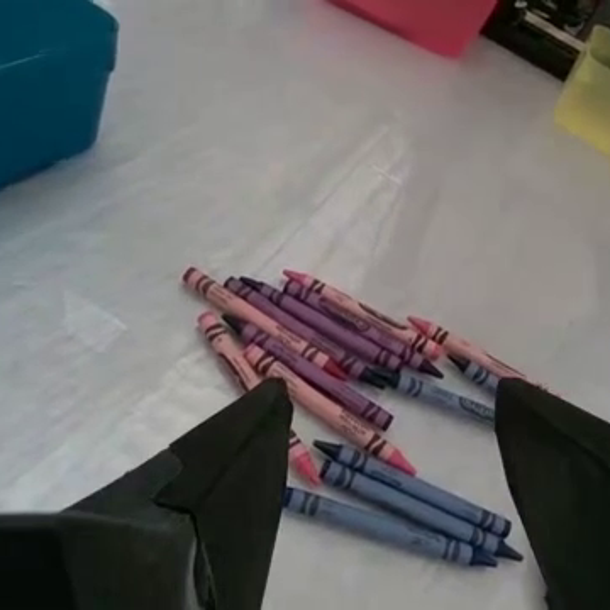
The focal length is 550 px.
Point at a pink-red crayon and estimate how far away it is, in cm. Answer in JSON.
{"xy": [349, 426], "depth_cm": 23.0}
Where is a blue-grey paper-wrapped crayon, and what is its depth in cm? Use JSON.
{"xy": [343, 476], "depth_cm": 21.7}
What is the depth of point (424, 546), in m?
0.213
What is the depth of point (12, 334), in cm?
21.8
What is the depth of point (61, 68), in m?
0.244
